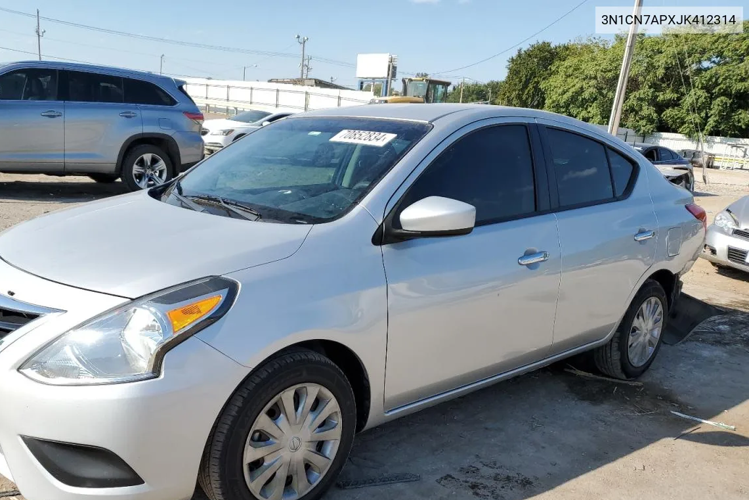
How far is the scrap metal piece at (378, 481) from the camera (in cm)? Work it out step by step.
Opposite edges: (336, 485), (420, 477)
True size ≈ 39.3 cm
Apparent size = √((420 − 336)² + (485 − 477)²) = 84 px
Focal length ≈ 710 px
Distance from the camera = focal length × true size ÷ apparent size = 710 × 39.3 ÷ 84 = 332.2 cm
